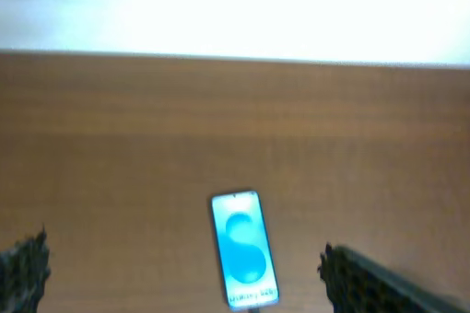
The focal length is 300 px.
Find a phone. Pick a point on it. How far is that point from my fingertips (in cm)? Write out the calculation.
Where the fingertips would meet: pixel (188, 258), depth ≈ 9.5 cm
Phone: pixel (239, 220), depth ≈ 44.9 cm
Forward = object depth − fingertip depth = 44.9 − 9.5 = 35.4 cm
Right of the fingertips ≈ 7.3 cm
Down from the fingertips ≈ 6.8 cm
Total distance = √(forward² + right² + down²) = √(35.4² + 7.3² + 6.8²) = 36.8 cm
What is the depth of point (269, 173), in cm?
48.2
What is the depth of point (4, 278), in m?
0.081
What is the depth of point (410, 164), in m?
0.502
